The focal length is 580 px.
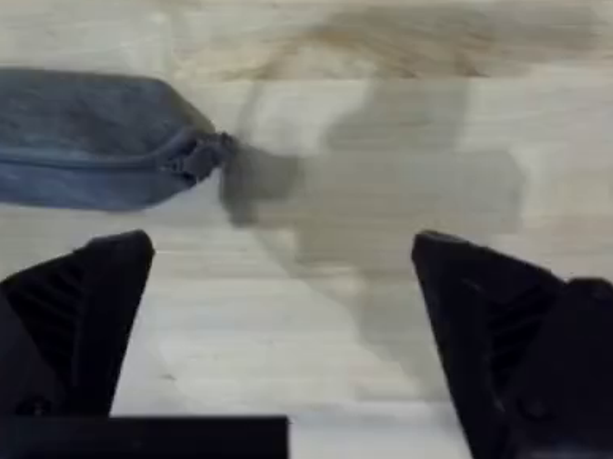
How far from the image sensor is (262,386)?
16.64 inches

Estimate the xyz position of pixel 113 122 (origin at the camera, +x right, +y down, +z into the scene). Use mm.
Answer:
(-107, -59, 313)

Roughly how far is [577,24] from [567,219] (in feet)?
0.407

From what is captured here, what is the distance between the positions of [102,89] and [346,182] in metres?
0.165

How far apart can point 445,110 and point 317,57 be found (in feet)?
0.294

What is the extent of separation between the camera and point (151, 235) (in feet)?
1.312

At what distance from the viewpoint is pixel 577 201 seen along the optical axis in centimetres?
38.8

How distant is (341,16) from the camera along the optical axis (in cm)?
36.7

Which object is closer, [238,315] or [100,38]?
[100,38]

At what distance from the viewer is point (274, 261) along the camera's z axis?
0.402 metres

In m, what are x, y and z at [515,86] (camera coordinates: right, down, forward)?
(0.133, -0.092, 0.373)

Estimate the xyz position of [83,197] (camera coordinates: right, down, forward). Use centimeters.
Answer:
(-13.6, -2.0, 34.6)

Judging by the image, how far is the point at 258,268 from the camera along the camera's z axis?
40.4 centimetres

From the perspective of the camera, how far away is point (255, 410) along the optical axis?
0.427 metres

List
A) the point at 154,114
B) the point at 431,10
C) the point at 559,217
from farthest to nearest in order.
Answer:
the point at 559,217 > the point at 431,10 > the point at 154,114

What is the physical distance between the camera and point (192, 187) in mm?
362

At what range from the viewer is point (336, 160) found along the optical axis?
386 mm

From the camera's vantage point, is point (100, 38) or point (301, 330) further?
point (301, 330)

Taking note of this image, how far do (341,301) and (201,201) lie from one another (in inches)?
4.68

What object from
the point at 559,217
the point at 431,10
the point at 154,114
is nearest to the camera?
the point at 154,114

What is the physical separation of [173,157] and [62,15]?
132mm

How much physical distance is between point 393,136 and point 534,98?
92 mm

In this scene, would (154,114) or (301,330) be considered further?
(301,330)
